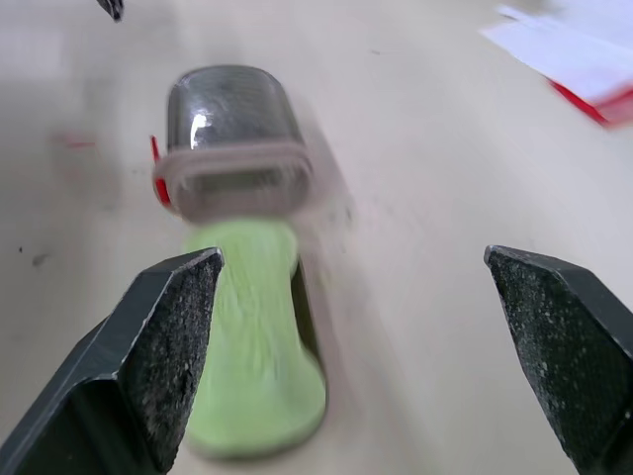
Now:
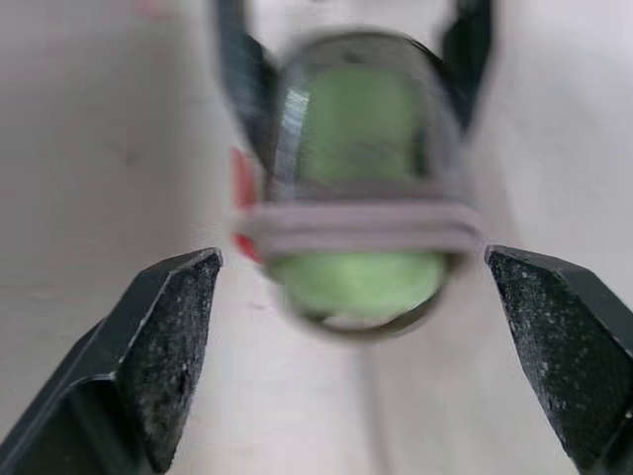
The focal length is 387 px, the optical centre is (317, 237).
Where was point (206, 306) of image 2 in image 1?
on the gripper
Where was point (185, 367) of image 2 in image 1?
on the gripper
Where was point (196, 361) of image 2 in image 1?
on the gripper
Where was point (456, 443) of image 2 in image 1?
out of view
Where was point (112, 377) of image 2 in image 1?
on the gripper
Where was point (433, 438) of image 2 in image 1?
out of view
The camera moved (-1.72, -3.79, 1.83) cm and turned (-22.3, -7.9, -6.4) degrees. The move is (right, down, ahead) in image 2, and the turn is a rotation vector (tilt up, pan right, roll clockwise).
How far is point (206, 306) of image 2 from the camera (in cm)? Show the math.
Match in image 1: it moves with the camera, so can't triangulate
Depth ≈ 9.2 cm
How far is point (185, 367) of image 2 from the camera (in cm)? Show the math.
Match in image 1: it moves with the camera, so can't triangulate
Depth ≈ 7.7 cm
